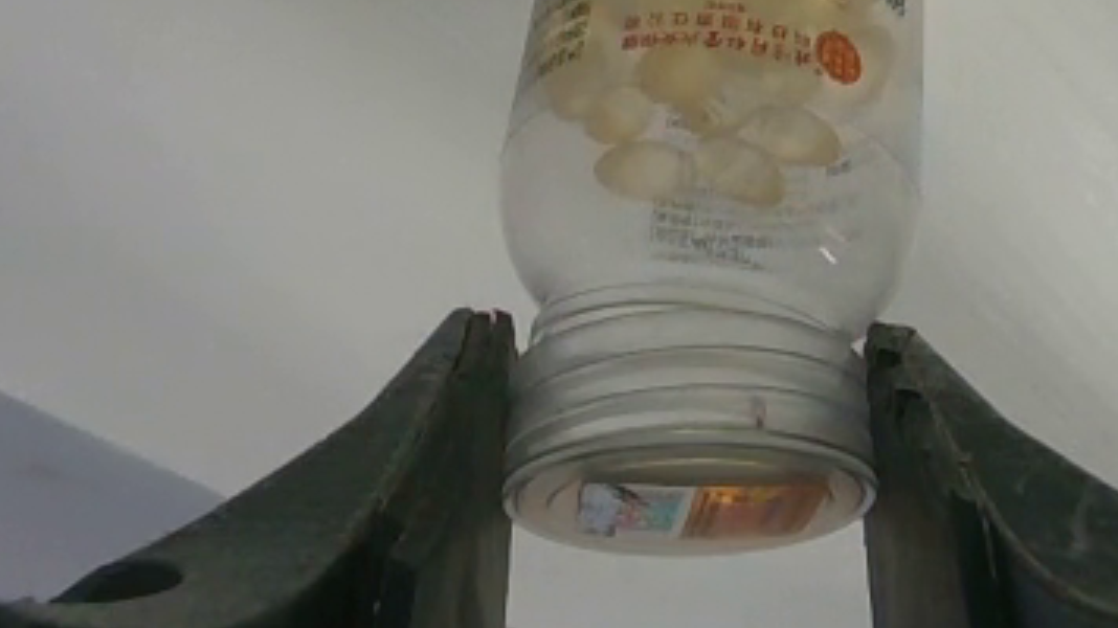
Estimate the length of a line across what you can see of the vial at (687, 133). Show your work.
Actual size ~ 4.6 cm
Edge pixels: (511, 126), (916, 144)
Size in the image = sqrt((916 - 511)**2 + (144 - 126)**2) = 405 px
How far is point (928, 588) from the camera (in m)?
0.10
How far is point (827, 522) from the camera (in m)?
0.13
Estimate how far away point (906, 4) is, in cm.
15.0
